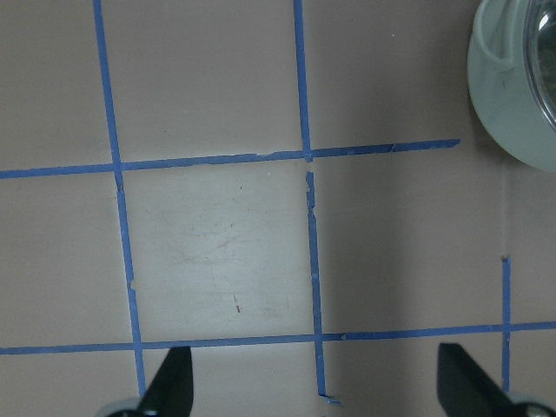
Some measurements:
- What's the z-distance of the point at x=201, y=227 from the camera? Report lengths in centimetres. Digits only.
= 51.3
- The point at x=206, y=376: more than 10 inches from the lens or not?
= yes
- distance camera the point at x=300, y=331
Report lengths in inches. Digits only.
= 20.8
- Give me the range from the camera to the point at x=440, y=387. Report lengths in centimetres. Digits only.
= 14.4
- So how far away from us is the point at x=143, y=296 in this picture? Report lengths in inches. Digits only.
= 20.8
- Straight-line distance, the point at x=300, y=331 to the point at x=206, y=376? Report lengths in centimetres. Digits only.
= 14.3
